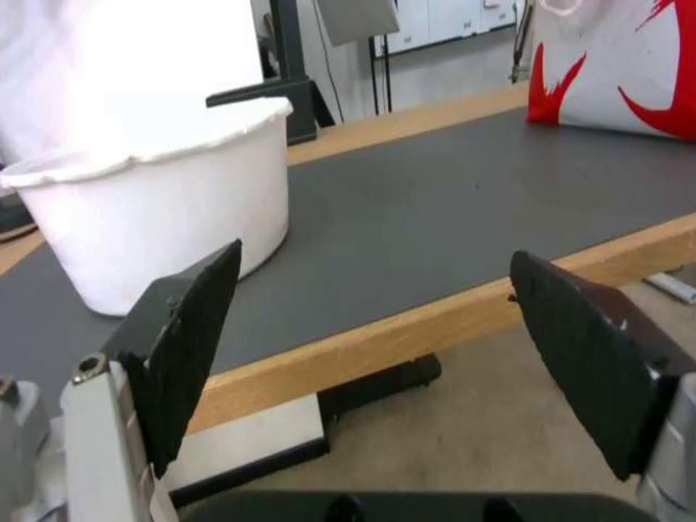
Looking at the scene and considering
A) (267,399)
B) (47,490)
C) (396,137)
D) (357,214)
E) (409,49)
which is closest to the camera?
(47,490)

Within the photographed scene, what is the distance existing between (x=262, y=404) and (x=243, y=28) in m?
0.707

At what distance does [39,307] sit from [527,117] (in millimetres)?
645

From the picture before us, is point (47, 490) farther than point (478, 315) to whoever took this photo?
No

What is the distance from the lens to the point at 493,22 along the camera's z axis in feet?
10.785

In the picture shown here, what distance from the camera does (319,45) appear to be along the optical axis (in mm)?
2998

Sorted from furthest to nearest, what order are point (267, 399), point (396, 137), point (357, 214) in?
point (396, 137) → point (357, 214) → point (267, 399)

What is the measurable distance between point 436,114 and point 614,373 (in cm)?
70.0

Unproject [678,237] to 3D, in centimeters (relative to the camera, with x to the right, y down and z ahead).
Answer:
(24.7, -1.5, 26.3)

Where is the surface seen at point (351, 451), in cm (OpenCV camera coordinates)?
(0.9, 46.7, 117.5)

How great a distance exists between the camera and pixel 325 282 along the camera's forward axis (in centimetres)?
27.9

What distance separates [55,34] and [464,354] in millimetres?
1409

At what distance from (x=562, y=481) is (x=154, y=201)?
3.782 feet

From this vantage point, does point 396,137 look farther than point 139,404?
Yes

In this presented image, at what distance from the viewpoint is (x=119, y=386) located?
7.2cm

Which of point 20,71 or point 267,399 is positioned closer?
point 267,399

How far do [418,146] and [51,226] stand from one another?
447mm

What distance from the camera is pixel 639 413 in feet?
0.247

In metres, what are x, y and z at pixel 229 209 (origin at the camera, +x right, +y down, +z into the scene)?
(-0.088, -0.030, 0.259)

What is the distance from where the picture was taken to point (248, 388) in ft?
0.719

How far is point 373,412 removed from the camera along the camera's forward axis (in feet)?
4.173

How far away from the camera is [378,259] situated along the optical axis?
11.56 inches

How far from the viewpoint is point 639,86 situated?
382 millimetres
